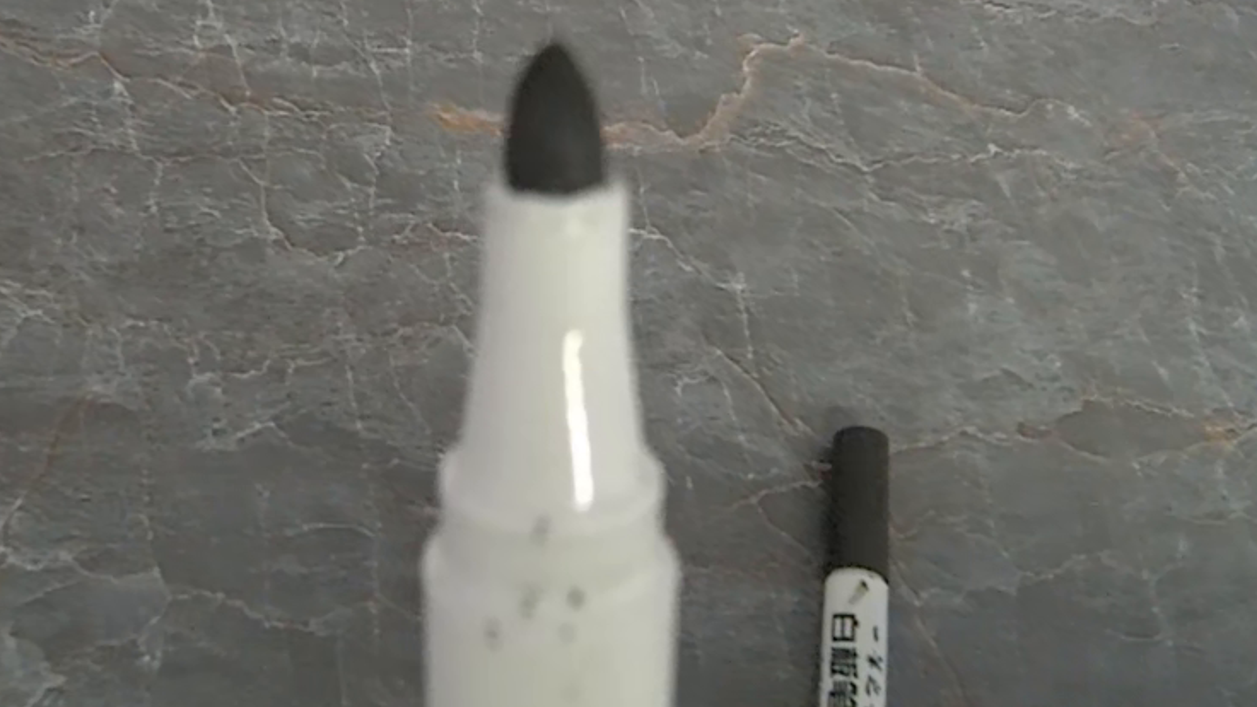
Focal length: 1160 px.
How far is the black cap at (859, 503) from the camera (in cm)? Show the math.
Actual span ~ 3.2 cm
Opposite edges: (859, 426), (859, 567)
Span in the image = 567 - 426 = 141 px
Depth = focal length * actual span / span in the image = 1160 * 3.2 / 141 = 26.3 cm
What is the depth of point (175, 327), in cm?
24.8
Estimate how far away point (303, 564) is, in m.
0.234
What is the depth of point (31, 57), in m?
0.266
